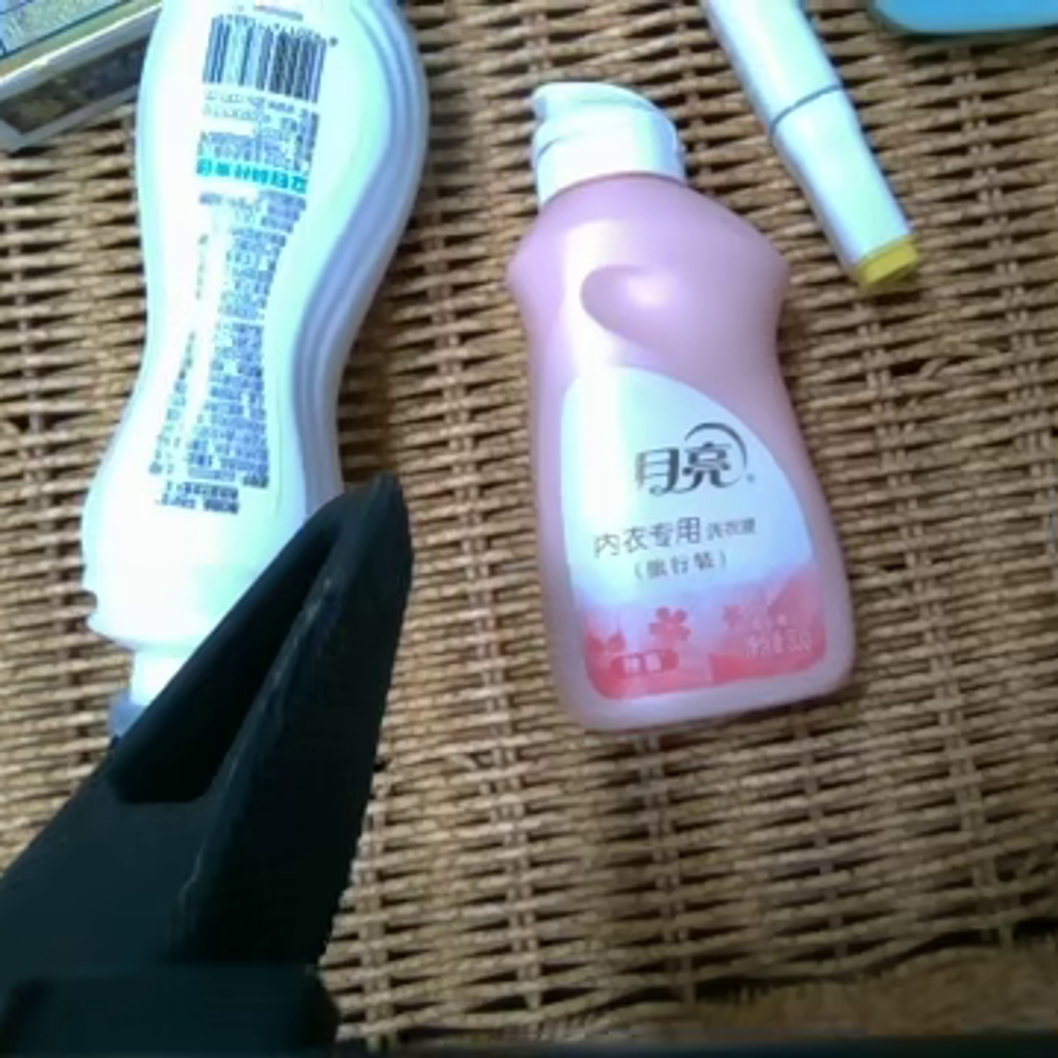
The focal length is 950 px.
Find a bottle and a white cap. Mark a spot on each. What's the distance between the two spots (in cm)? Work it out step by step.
Bottle: at (695, 586), depth ≈ 16.6 cm
White cap: at (603, 130), depth ≈ 18.0 cm
Gap across the image ≈ 8.7 cm
Depth gap = 18.0 - 16.6 = 1.4 cm
Straight-line distance = √(gap across the image² + depth gap²) = √(8.7² + 1.4²) = 8.8 cm
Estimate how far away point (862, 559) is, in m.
0.193
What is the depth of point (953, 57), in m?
0.202
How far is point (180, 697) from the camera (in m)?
0.086
